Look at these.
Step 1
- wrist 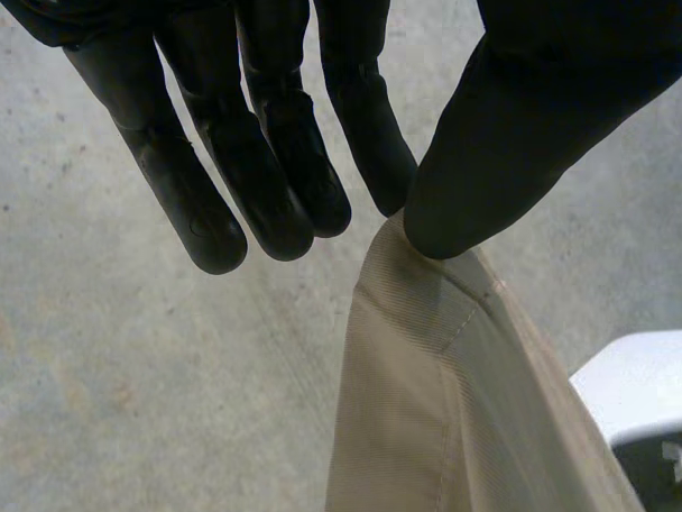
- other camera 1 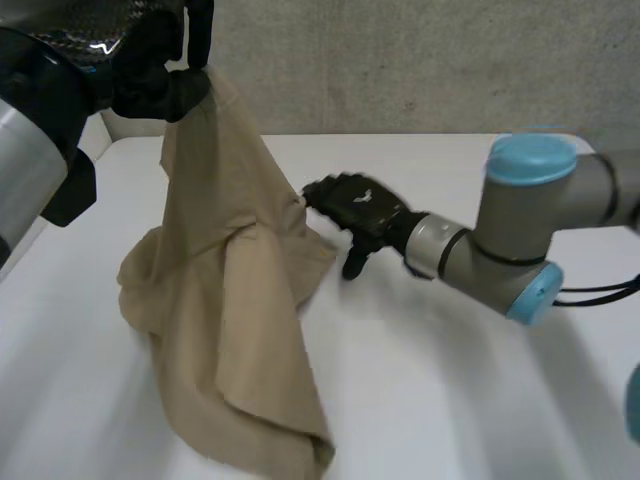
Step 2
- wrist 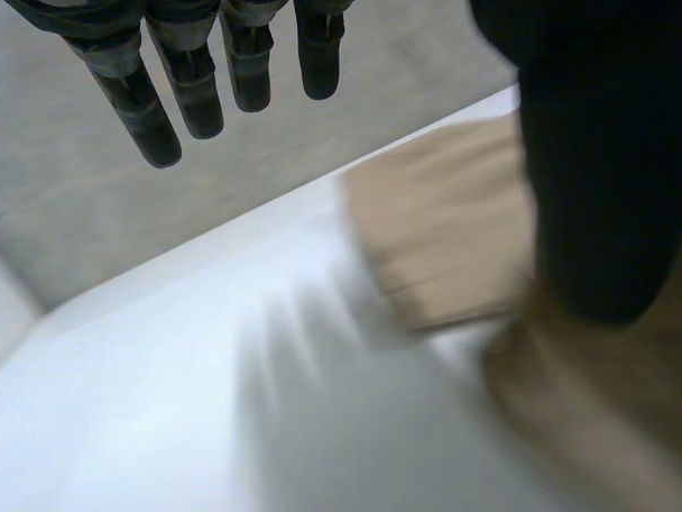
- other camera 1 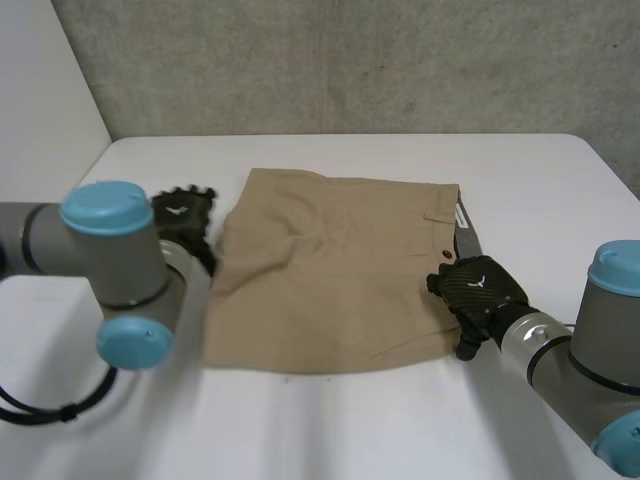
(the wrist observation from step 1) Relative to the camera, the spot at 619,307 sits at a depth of 98.7 centimetres.
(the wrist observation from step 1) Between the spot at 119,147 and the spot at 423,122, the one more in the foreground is the spot at 119,147.
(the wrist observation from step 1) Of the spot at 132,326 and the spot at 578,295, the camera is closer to the spot at 132,326.
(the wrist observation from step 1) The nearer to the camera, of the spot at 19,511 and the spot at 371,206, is the spot at 19,511.
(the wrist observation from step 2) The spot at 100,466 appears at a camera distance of 23.2 centimetres.
